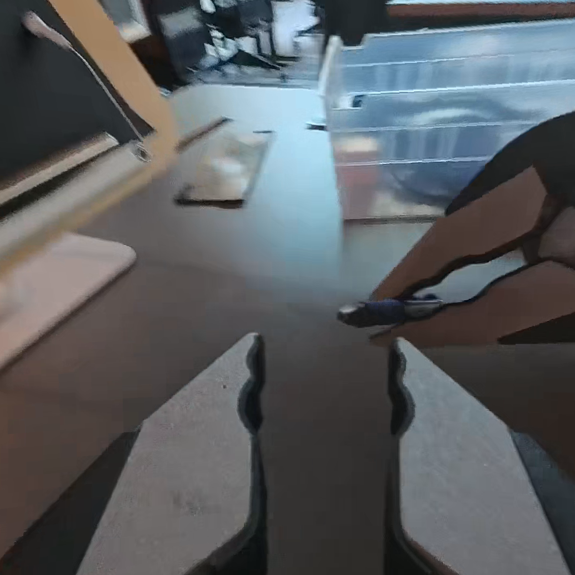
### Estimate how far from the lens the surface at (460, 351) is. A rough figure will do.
roughly 27 centimeters

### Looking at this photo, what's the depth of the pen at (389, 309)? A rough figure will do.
roughly 20 centimeters

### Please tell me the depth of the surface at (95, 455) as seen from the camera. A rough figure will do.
roughly 24 centimeters

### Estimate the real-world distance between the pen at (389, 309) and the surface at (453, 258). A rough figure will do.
roughly 4 centimeters

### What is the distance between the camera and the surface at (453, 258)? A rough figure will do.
roughly 21 centimeters

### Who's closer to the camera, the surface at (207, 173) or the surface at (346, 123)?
the surface at (346, 123)

